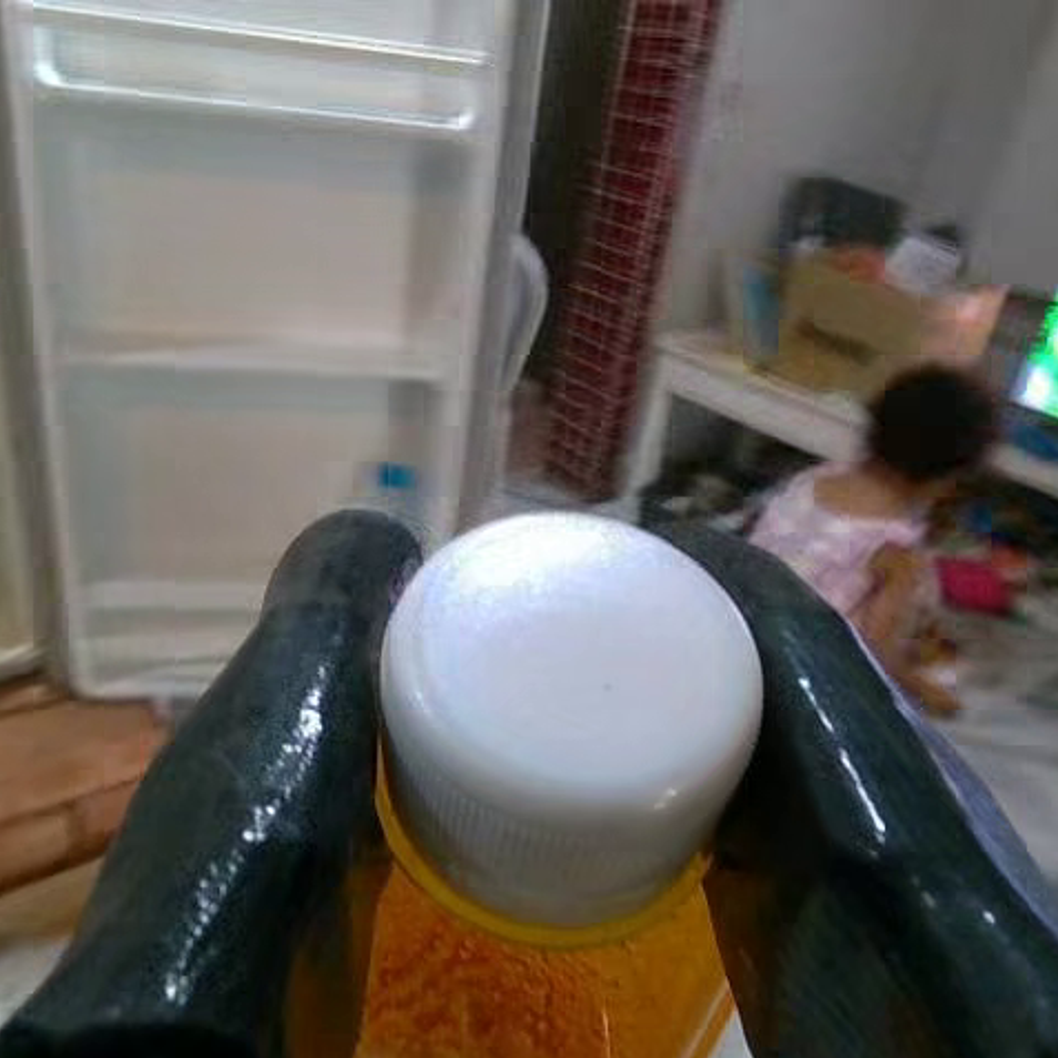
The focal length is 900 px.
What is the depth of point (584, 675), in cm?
6.5
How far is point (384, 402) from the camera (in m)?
0.85
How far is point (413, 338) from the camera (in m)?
0.82
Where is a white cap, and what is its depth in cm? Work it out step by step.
Location: (571, 670)
Endpoints: (466, 898), (647, 535)
Apparent size = √((647 - 466)² + (898 - 535)²) = 406 px
Actual size ≈ 3.2 cm
Depth = focal length × actual size / apparent size = 900 × 3.2 / 406 = 7.1 cm
